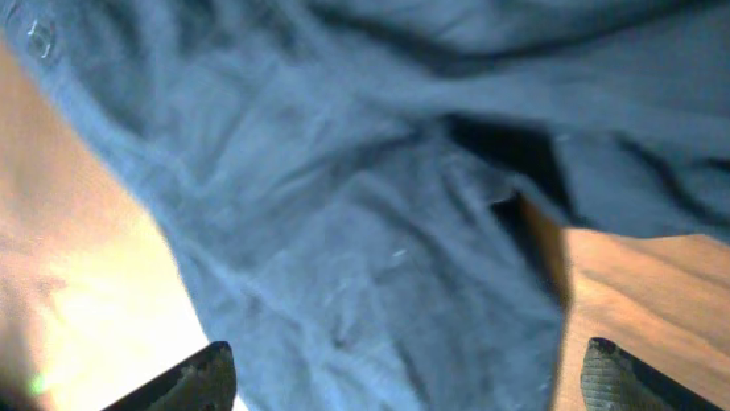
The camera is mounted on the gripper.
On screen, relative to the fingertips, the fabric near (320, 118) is higher.
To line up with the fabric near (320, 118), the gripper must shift left.
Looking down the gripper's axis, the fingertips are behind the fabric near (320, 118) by 8 in.
